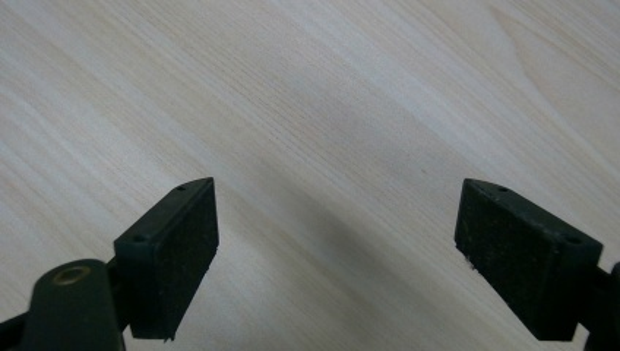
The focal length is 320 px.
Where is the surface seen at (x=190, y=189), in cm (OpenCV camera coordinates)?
(-3.2, 0.4, 8.7)

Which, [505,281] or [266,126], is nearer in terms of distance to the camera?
[505,281]

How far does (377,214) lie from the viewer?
14.8cm

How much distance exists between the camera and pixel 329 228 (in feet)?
0.483

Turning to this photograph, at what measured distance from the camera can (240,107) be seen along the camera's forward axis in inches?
5.93

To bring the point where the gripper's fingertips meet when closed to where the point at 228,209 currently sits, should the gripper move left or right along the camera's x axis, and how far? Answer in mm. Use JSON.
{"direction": "left", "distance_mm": 46}

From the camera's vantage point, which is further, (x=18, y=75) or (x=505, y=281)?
(x=18, y=75)

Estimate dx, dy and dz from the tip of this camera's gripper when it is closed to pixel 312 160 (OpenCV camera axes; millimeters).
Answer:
(-8, -14, 37)

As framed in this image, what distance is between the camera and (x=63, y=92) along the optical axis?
14.9cm

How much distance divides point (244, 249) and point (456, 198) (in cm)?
10.2

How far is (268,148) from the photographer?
149mm

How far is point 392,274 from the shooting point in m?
0.146

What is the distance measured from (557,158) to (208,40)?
0.179 meters

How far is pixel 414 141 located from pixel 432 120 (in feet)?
0.044

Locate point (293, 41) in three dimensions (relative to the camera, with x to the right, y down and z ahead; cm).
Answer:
(-0.8, -6.5, 15.4)

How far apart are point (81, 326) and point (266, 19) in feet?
0.480

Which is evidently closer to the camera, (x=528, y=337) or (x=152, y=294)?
(x=152, y=294)

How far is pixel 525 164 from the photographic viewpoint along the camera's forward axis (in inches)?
6.01

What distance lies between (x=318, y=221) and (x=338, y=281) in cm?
2.9

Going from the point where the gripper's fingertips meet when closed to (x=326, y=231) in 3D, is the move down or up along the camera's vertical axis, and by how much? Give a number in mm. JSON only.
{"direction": "down", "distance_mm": 20}

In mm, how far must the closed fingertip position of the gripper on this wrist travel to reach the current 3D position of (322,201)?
36

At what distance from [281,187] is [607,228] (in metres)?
0.157

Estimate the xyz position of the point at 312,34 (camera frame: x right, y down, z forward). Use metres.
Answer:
(0.001, -0.069, 0.155)

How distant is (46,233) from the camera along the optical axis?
0.143 meters

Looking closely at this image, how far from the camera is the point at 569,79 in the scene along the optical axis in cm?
15.7
